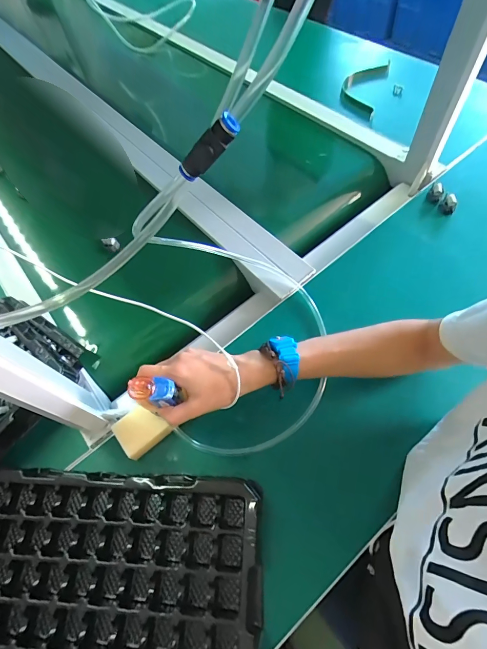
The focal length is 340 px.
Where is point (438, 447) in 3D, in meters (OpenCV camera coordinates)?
(0.208, 0.131, 0.358)

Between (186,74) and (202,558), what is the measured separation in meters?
1.349

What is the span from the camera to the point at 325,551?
37.7 cm

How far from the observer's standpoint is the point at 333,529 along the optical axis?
38.6 cm

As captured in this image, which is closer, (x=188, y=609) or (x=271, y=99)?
(x=188, y=609)

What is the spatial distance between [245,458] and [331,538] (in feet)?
0.425

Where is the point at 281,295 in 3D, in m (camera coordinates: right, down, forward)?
(0.061, -0.046, 0.534)

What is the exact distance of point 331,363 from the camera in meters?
0.412

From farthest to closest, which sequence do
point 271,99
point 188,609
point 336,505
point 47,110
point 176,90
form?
point 176,90 → point 271,99 → point 47,110 → point 336,505 → point 188,609

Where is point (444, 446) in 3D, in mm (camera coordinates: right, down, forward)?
(209, 127, 349)

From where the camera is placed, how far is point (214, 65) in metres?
0.947

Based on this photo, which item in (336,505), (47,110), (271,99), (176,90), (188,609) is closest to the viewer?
(188,609)

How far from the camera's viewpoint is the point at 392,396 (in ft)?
1.418

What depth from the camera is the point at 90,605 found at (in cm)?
34.7

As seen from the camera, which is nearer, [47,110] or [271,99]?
[47,110]

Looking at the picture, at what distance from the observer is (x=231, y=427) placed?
45.0cm

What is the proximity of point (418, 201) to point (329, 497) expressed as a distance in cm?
51.7

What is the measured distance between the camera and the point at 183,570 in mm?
350

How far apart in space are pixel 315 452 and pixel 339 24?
204.2cm

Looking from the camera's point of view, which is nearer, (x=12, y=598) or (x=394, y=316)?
(x=12, y=598)

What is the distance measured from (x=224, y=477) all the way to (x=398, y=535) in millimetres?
196

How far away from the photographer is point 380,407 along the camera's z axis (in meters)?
0.433

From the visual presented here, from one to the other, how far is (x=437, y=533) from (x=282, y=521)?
18.0 cm
